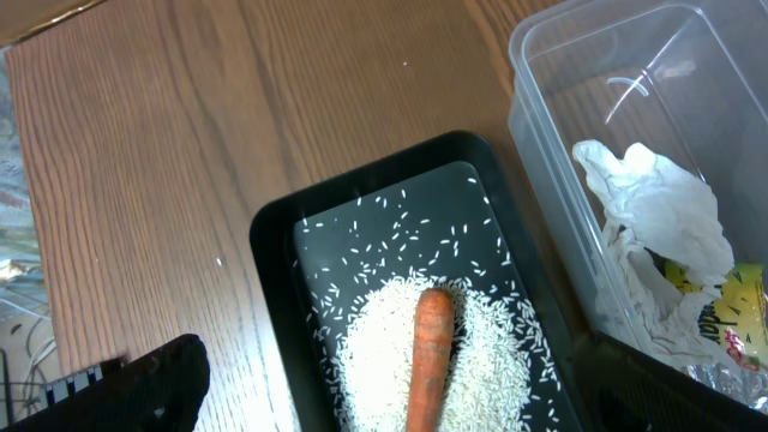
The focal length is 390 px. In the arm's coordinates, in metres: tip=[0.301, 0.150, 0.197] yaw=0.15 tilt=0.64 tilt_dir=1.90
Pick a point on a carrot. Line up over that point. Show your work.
Carrot: pixel (433, 336)
Spot straight below the gripper: (417, 309)
Offset right in the picture ≈ 0.010 m
Offset up in the picture ≈ -0.018 m
Picture right, in the arm's axes = (cos(yaw), sin(yaw)) = (cos(0.15), sin(0.15)) = (0.989, 0.149)
Picture up, in the arm's axes = (-sin(yaw), cos(yaw)) = (-0.149, 0.989)
Move = offset right × picture right + offset up × picture up = 0.010 × (0.989, 0.149) + (-0.018) × (-0.149, 0.989) = (0.013, -0.016) m
Goal = tip + move = (0.301, 0.150) + (0.013, -0.016) = (0.314, 0.134) m
Distance to move = √(0.013² + (-0.016)²) = 0.021 m
Lined up before moving (within 0.02 m)? 0.021 ≥ 0.02, so no
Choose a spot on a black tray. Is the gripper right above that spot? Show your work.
Black tray: pixel (297, 246)
Spot straight below the gripper: (417, 309)
Offset right in the picture ≈ -0.100 m
Offset up in the picture ≈ 0.046 m
Picture right, in the arm's axes = (cos(yaw), sin(yaw)) = (cos(0.15), sin(0.15)) = (0.989, 0.149)
Picture up, in the arm's axes = (-sin(yaw), cos(yaw)) = (-0.149, 0.989)
Move = offset right × picture right + offset up × picture up = -0.100 × (0.989, 0.149) + 0.046 × (-0.149, 0.989) = (-0.106, 0.031) m
Goal = tip + move = (0.301, 0.150) + (-0.106, 0.031) = (0.195, 0.181) m
Distance to move = √((-0.106)² + 0.031²) = 0.110 m
Lined up (within 0.02 m)? 0.110 ≥ 0.02, so no
